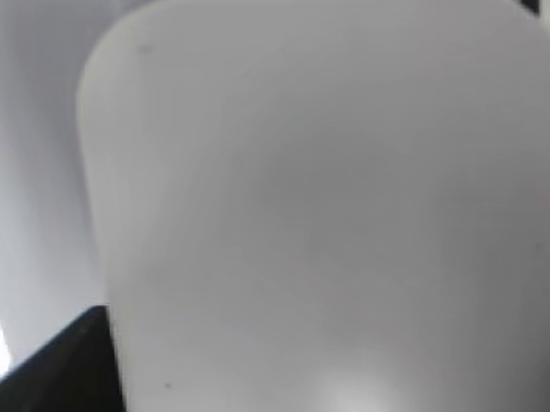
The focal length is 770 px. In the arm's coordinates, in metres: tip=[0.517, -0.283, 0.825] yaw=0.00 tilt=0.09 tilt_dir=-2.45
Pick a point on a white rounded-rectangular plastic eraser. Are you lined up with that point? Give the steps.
White rounded-rectangular plastic eraser: pixel (328, 298)
Spot straight below the gripper: (331, 352)
Offset right in the image ≈ 0.000 m
Offset up in the image ≈ 0.020 m
Image right, in the arm's axes = (cos(yaw), sin(yaw)) = (cos(0.00), sin(0.00)) = (1.000, 0.000)
Image up, in the arm's axes = (-sin(yaw), cos(yaw)) = (0.000, 1.000)
Move = offset right × image right + offset up × image up = 0.000 × (1.000, 0.000) + 0.020 × (0.000, 1.000) = (0.000, 0.020) m
Goal = tip + move = (0.517, -0.283) + (0.000, 0.020) = (0.517, -0.263) m
Distance to move = √(0.000² + 0.020²) = 0.02000 m
Lined up (within 0.02 m)? 0.02000 ≥ 0.02, so no
